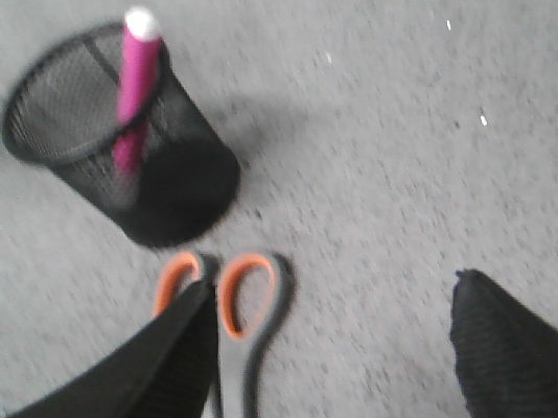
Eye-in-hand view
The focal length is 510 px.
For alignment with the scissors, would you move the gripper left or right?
left
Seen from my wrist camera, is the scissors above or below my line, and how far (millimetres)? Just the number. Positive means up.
-112
